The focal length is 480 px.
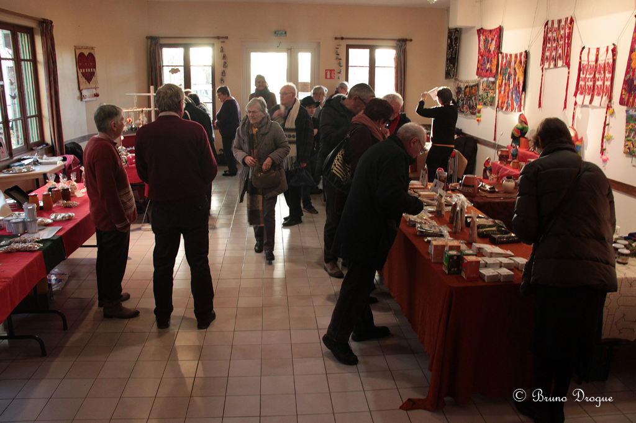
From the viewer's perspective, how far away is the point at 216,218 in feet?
20.3

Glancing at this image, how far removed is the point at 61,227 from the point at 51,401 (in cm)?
128

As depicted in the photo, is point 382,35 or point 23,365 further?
point 382,35

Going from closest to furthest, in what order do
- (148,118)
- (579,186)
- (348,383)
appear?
1. (579,186)
2. (348,383)
3. (148,118)

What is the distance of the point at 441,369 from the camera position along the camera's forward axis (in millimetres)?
2490

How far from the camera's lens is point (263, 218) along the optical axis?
4672 millimetres

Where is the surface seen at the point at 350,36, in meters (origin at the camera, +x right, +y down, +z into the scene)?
(0.68, -3.62, 9.86)

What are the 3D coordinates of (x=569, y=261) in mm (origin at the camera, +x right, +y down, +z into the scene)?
(1165, 232, 2205)

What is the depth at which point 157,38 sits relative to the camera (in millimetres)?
9617

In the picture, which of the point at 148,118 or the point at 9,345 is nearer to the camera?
the point at 9,345

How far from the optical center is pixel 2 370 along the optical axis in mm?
2908

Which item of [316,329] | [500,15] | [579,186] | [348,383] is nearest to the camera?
[579,186]

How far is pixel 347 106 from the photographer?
368cm

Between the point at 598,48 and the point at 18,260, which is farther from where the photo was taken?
the point at 598,48

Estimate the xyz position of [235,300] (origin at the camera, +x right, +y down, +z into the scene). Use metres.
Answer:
(-0.67, 0.72, 3.87)

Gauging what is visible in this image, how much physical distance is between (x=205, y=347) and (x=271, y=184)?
176 cm

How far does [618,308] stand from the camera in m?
2.73

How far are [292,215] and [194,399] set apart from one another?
350cm

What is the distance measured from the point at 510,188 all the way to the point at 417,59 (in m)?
6.20

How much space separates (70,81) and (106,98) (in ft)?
3.96

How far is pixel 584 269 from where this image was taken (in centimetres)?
219

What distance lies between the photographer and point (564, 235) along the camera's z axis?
221cm

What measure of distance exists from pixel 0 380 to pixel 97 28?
6.97 m
